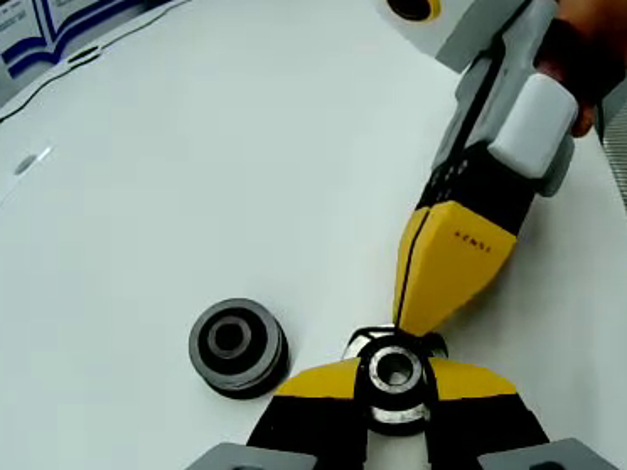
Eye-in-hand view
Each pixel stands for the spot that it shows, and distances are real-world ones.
Pixel [375, 204] lies at a distance from pixel [317, 157] of about 2.5 inches.
Pixel [289, 137] lies at a distance from the clamped wheel at [396, 368] of about 7.6 inches.
Pixel [342, 90] lies at a distance from pixel [144, 373] of about 11.0 inches.
Pixel [329, 167] lies at a distance from pixel [385, 152] of about 1.6 inches.
From the viewpoint of this photo, pixel [144, 373] is 6.2 inches away.
Between pixel [342, 90] and the clamped wheel at [396, 368], the one closer to the camera is the clamped wheel at [396, 368].
When pixel [317, 157] and pixel [375, 204] are compared by distance to the camera, the closer is pixel [375, 204].
